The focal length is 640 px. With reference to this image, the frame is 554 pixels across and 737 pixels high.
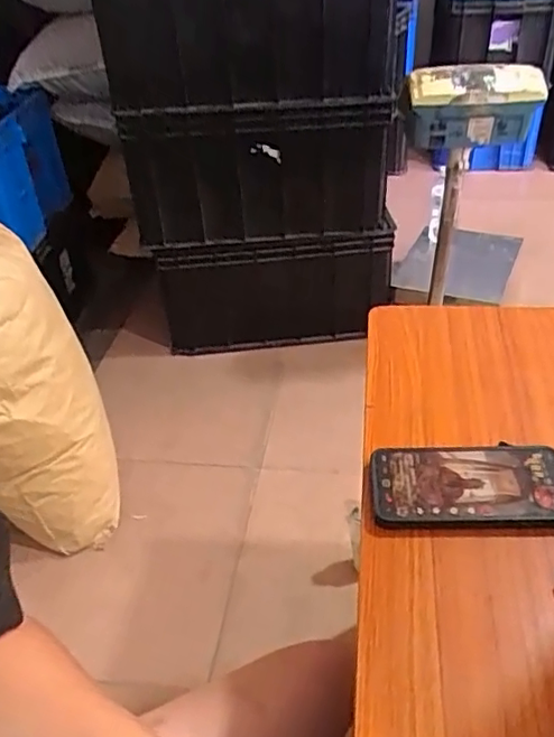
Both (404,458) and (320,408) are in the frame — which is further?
(320,408)

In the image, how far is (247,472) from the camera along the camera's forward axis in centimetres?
144.4

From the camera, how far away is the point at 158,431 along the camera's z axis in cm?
159.6

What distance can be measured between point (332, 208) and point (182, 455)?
2.341 feet

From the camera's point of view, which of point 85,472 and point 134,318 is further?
point 134,318

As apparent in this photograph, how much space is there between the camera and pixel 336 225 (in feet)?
5.396

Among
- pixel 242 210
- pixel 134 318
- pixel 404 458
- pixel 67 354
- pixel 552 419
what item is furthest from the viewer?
pixel 134 318

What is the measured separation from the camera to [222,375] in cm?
170.0

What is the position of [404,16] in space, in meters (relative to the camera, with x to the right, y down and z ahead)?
(0.471, -1.289, 2.422)

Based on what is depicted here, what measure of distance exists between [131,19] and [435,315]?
3.362 feet

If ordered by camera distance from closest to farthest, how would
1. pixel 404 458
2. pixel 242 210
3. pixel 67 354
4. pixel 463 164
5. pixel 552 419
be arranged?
pixel 404 458, pixel 552 419, pixel 67 354, pixel 463 164, pixel 242 210

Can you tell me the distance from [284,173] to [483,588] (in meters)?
1.306

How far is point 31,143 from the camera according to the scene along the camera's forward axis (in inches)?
80.05

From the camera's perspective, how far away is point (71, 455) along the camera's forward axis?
1.224 m

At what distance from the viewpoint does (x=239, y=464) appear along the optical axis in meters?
1.459

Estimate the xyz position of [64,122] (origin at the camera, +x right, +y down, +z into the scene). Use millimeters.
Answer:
(-673, -778, 2134)

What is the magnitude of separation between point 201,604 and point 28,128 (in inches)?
60.98

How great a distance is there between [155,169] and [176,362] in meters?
0.503

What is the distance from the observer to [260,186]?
5.268ft

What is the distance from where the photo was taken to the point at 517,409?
64.3cm

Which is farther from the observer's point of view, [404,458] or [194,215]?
[194,215]

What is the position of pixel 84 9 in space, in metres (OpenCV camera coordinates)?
(-0.507, -0.949, 1.798)

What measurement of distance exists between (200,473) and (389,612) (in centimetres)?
107.0
